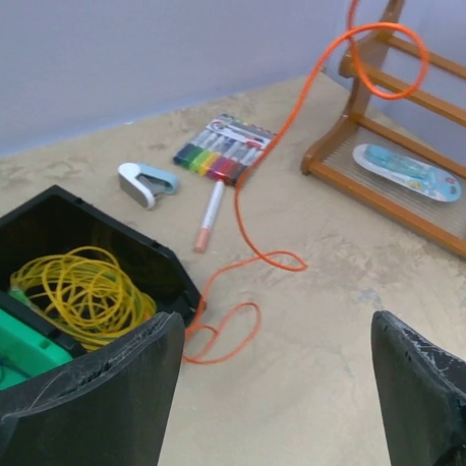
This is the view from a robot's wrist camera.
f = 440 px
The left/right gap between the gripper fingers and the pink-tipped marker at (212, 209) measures 9.8cm to the left.
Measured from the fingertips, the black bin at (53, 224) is 36.3cm away.
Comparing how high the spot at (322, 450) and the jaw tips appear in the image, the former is lower.
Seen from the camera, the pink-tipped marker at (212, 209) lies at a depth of 53.7cm.
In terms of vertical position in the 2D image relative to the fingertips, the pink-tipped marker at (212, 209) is further up.
